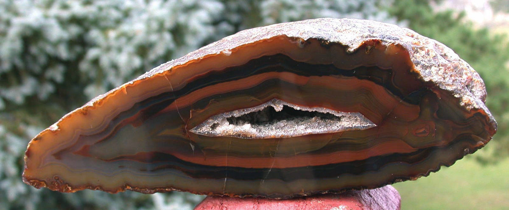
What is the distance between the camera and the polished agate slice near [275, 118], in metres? Somewhere near 0.186 m.
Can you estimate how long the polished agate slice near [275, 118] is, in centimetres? Around 12.0 cm long.
